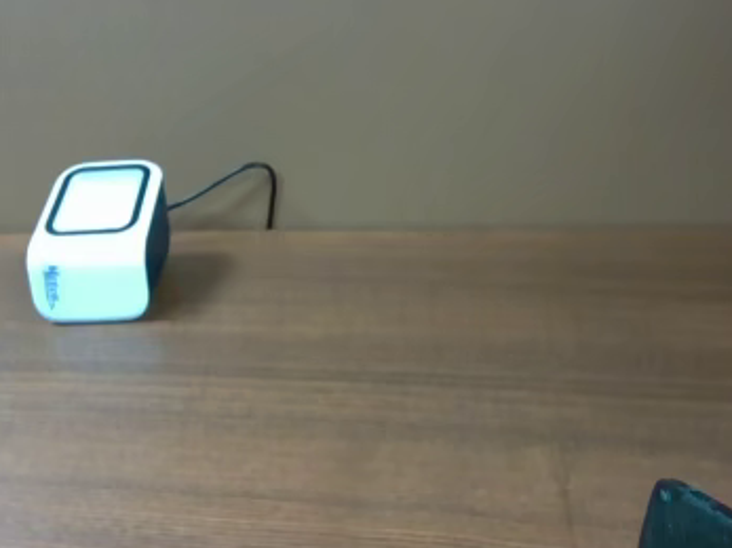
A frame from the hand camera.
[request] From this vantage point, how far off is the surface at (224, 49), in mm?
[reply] about 563 mm
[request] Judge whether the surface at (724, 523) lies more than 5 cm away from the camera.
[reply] yes
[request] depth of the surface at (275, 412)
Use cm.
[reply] about 39.8 cm
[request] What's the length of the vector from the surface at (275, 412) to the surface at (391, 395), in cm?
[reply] about 6.9 cm
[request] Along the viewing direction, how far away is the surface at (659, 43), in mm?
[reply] about 543 mm
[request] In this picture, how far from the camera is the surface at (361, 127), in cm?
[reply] about 58.7 cm
